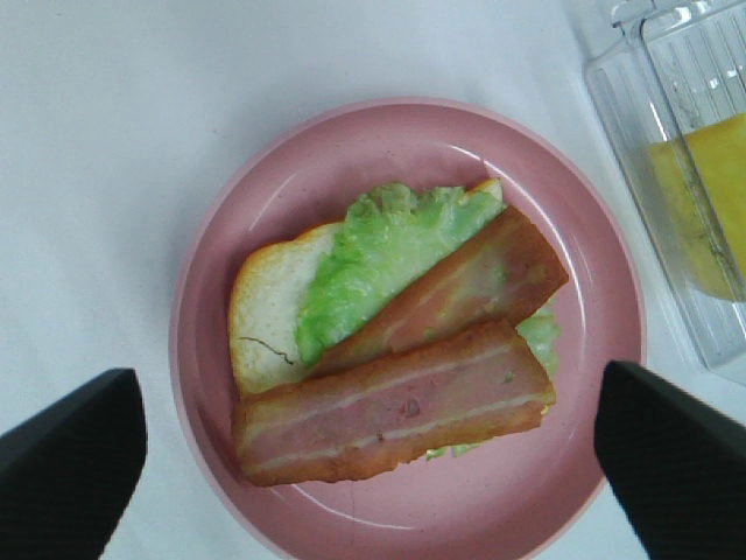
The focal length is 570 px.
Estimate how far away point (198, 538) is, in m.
0.252
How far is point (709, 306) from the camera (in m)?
0.304
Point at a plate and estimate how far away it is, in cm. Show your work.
Pixel: (493, 502)
Opposite edges: (171, 329), (642, 329)
Size in pixels = 642 - 171 = 471 px
Physical size ≈ 20.4 cm
Depth = focal length * physical size / size in pixels = 570 * 20.4 / 471 = 24.7 cm
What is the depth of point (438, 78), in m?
0.278
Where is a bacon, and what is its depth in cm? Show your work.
Pixel: (474, 385)
Opposite edges: (237, 456), (540, 365)
Size in pixels = sqrt((540 - 237)^2 + (456 - 365)^2) = 316 px
Physical size ≈ 13.2 cm
Depth = focal length * physical size / size in pixels = 570 * 13.2 / 316 = 23.8 cm
